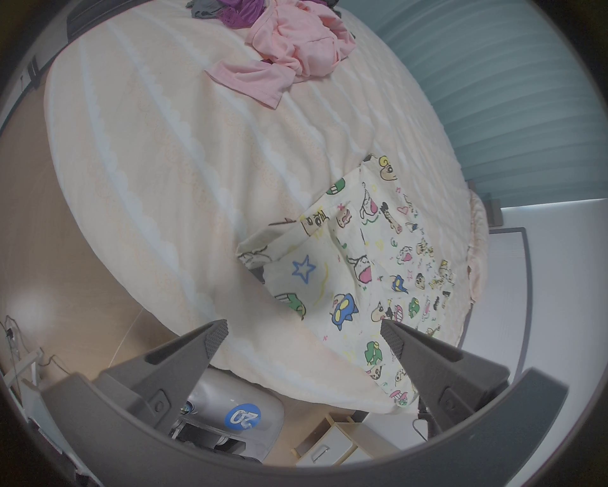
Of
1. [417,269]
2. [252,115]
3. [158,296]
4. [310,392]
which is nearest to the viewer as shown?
[158,296]

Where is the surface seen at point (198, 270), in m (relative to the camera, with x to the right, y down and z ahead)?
(-0.092, 0.024, 0.129)

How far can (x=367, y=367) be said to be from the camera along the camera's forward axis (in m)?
0.22

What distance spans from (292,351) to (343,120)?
0.34 metres

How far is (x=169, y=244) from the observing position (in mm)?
118

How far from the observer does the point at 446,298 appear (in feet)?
1.32

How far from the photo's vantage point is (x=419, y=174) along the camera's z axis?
1.144 feet

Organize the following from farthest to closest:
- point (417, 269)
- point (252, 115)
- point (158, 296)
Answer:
point (417, 269) → point (252, 115) → point (158, 296)

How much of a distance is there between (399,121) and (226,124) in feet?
1.42

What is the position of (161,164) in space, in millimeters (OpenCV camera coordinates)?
(-130, -73, 113)

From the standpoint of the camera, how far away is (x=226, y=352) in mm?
136

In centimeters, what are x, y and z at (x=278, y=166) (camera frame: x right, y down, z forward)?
(-2.6, -8.4, 16.9)

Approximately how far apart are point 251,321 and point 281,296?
40 millimetres

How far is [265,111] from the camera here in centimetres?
16.5

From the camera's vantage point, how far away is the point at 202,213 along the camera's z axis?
13.2 cm

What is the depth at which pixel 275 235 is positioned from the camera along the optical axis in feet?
0.46

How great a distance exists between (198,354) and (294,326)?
12.4cm

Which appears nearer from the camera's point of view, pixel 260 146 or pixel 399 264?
pixel 260 146

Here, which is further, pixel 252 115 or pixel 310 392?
pixel 310 392

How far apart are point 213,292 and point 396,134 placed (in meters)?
0.46

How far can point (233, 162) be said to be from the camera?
14.6 cm

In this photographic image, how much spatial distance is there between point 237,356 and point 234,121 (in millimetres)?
249

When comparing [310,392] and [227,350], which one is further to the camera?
[310,392]
